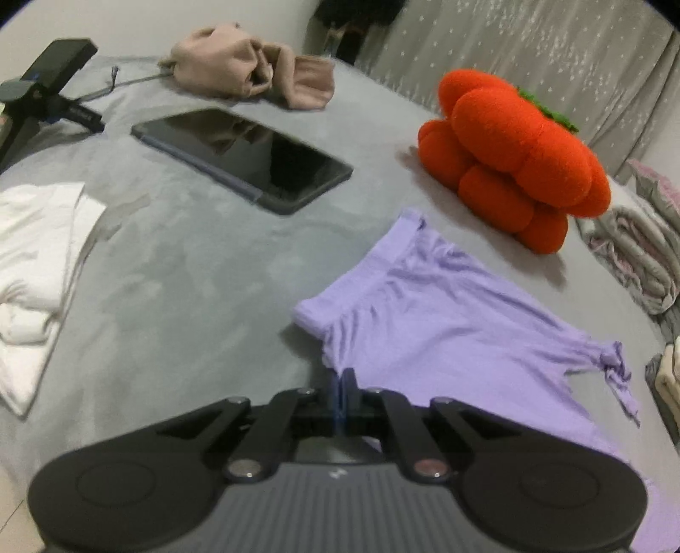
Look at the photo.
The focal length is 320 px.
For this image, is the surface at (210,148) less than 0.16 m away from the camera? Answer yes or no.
no
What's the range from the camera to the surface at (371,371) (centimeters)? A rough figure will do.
Depth: 19 cm.
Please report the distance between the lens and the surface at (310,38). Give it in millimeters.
That's 1872 mm.
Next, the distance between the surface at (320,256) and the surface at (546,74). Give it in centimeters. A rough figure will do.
Close to 253 cm.
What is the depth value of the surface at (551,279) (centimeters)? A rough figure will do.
Approximately 47 cm.
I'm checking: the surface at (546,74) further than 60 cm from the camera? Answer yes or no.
yes
